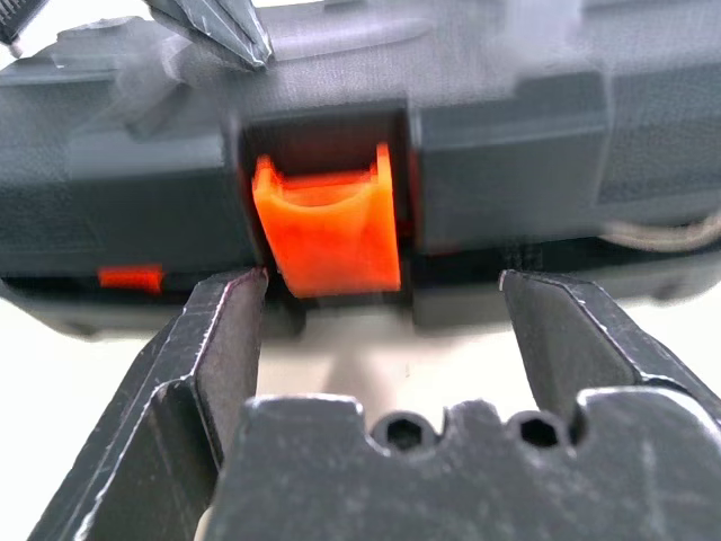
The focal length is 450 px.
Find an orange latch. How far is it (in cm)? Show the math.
Location: (329, 224)
Endpoints: (264, 228), (393, 217)
Span in pixels = √((393 - 264)² + (228 - 217)²) = 129 px
Physical span ≈ 2.6 cm
Depth = focal length · physical span / span in pixels = 450 · 2.6 / 129 = 9.1 cm
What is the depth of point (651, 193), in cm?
9.0
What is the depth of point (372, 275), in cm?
10.0
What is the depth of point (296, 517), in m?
0.04
